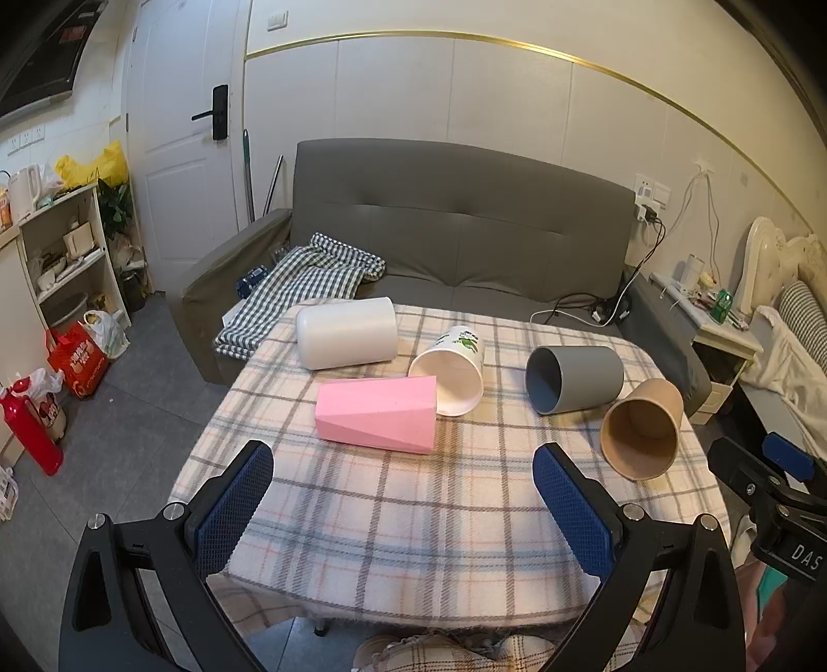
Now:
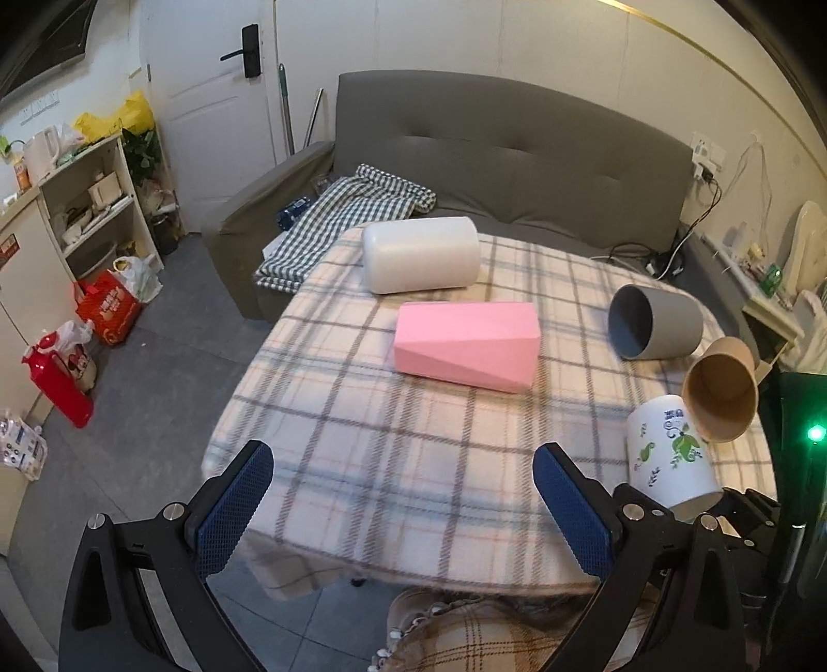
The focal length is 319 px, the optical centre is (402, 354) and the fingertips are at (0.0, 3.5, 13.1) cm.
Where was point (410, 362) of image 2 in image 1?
[330, 432]
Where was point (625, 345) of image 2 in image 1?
[542, 401]
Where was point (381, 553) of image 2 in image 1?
[306, 586]
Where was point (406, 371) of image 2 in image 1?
[328, 439]
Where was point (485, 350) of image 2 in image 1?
[389, 420]
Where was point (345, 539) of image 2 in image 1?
[277, 575]
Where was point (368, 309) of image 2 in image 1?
[302, 384]
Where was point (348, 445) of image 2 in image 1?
[281, 499]
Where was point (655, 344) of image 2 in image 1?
[567, 398]
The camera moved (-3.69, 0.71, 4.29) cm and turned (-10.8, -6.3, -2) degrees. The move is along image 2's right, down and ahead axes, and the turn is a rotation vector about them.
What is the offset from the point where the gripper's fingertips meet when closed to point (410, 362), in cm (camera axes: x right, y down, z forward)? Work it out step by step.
Same point in image 1: (330, 432)
Lens distortion: too large to triangulate
Depth by eye ≈ 21.5 cm
Right of the camera = (x − centre x) × depth / focal length = (410 − 402) × 21.5 / 319 = 0.5 cm
Down from the camera = (y − centre y) × depth / focal length = (362 − 354) × 21.5 / 319 = 0.5 cm
From the fingertips = (right, down, depth) − fingertips = (0.5, 0.5, 21.5) − (0.0, 3.5, 13.1) = (0.5, -3.0, 8.4) cm
Would closing now pinch that exact spot? no
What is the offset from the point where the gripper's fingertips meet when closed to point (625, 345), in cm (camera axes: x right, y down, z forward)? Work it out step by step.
Same point in image 1: (542, 401)
Lens distortion: too large to triangulate
Depth by eye ≈ 25.8 cm
Right of the camera ≈ 22.1 cm
Down from the camera ≈ -0.9 cm
From the fingertips = (right, down, depth) − fingertips = (22.1, -0.9, 25.8) − (0.0, 3.5, 13.1) = (22.1, -4.4, 12.7) cm
Would closing now pinch that exact spot? no
